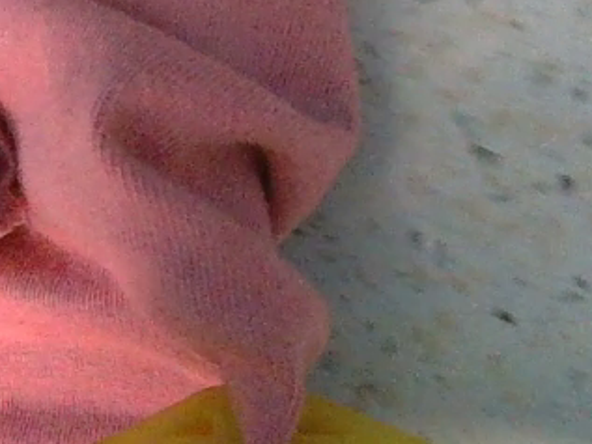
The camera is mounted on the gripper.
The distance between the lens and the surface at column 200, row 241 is 8.4 centimeters.
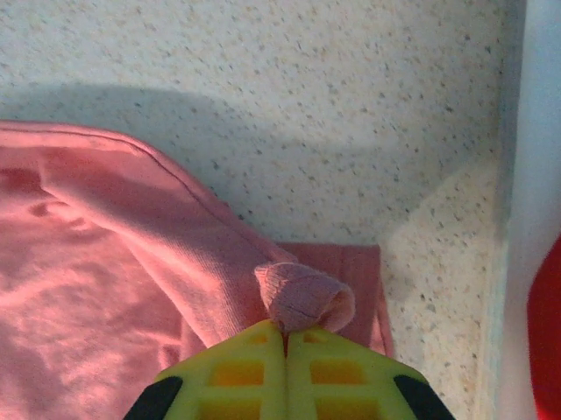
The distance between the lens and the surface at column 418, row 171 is 20.0 centimeters.
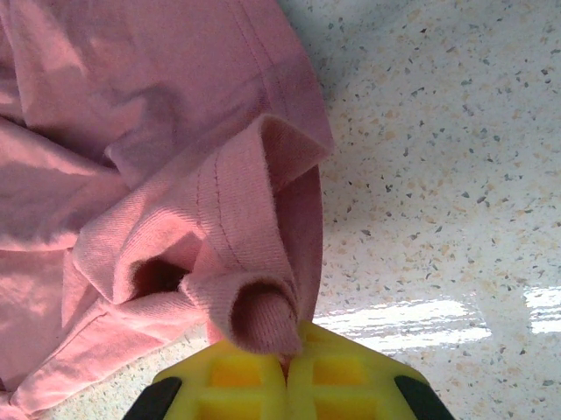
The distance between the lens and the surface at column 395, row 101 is 14.4 centimeters.
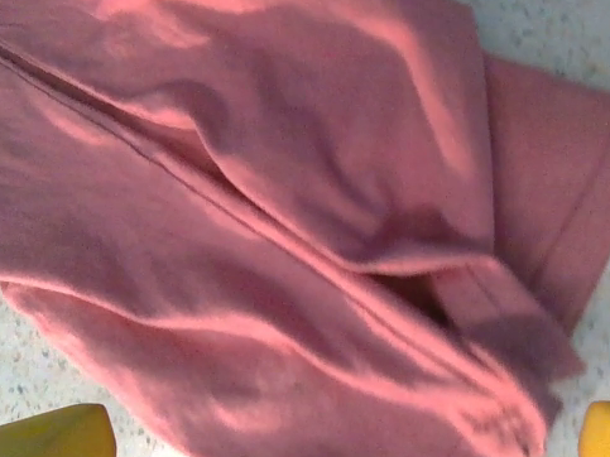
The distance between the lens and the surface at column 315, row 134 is 20.4 centimeters.
